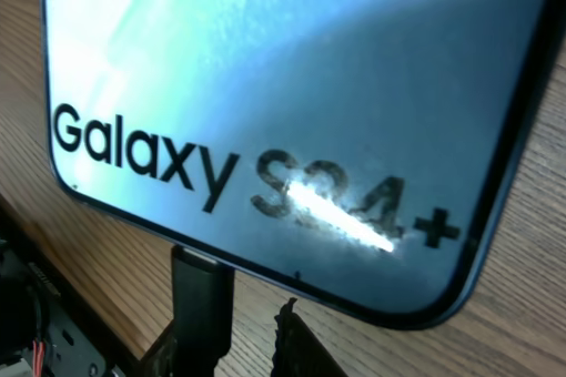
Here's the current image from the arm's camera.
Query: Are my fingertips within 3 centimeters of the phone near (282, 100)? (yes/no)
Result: No.
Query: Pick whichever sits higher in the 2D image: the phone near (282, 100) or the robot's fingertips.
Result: The phone near (282, 100).
